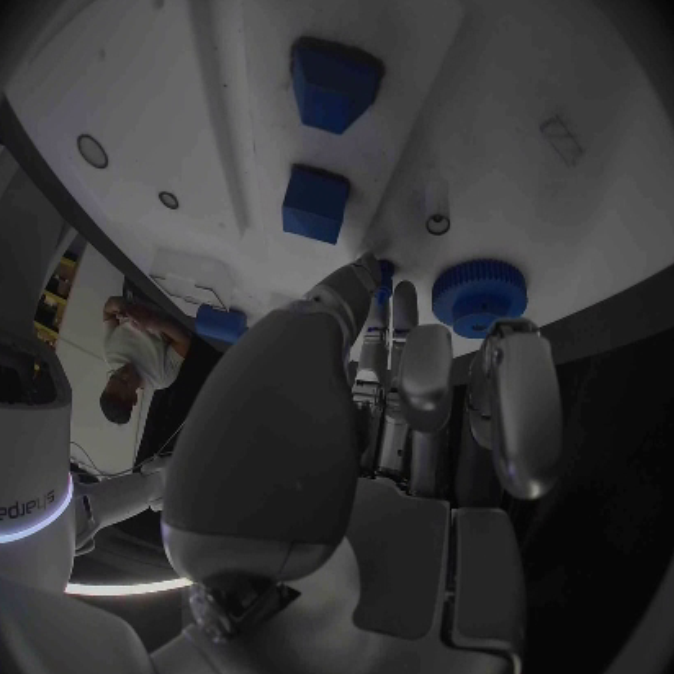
Question: I'd like the distance from the camera to pixel (336, 102).
Answer: ~4.0 cm.

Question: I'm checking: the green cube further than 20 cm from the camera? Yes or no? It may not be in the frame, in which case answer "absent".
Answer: absent

Question: Can you see the round blue gear? Yes or no?
Answer: Yes.

